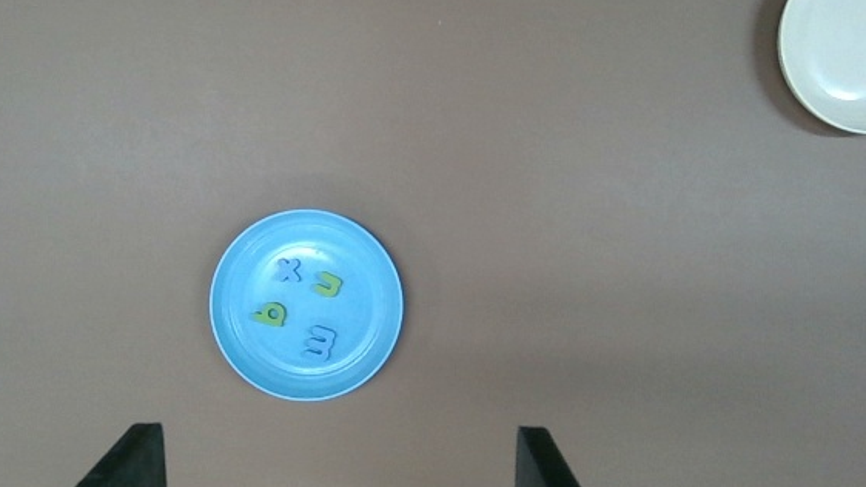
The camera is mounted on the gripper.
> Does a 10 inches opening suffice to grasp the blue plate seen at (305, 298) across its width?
yes
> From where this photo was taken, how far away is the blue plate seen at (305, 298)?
25.0 inches
